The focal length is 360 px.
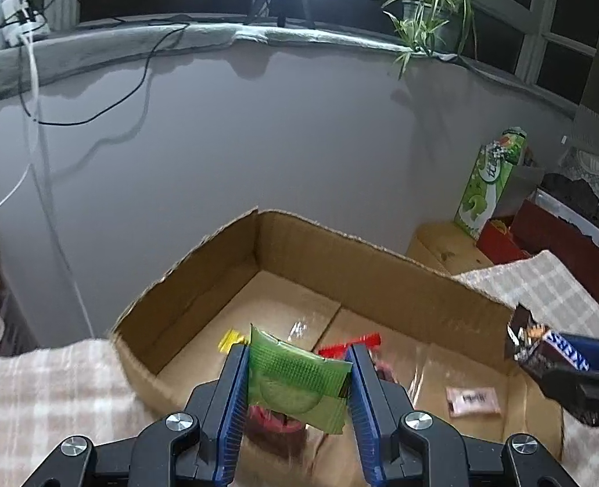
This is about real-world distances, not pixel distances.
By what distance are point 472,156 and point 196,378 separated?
2.869 feet

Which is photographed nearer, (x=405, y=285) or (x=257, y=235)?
(x=405, y=285)

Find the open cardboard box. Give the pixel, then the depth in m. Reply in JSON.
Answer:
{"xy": [190, 277], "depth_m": 0.235}

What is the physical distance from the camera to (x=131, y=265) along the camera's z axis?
655mm

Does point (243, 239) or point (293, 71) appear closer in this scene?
point (243, 239)

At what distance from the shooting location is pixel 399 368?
0.826ft

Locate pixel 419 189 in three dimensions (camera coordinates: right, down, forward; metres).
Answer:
(0.296, -0.136, 0.842)

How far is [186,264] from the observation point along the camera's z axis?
0.228 metres

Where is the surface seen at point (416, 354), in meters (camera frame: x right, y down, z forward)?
(0.093, 0.087, 0.263)

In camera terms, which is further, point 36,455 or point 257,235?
point 257,235

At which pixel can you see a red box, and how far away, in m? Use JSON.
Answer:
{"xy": [567, 236], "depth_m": 0.666}

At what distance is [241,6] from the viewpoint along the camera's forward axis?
1.109 meters

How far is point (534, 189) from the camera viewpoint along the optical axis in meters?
0.831

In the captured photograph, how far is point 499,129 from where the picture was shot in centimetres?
82.4

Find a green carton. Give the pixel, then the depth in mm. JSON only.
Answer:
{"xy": [489, 184], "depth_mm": 832}

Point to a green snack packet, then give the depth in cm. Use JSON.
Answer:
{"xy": [297, 383], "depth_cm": 10.7}

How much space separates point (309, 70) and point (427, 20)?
24.2 cm

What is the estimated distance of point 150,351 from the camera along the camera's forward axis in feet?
0.689

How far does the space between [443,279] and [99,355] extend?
0.858ft

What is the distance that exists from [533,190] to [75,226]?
3.595 ft

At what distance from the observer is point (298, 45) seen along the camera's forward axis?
0.537 metres
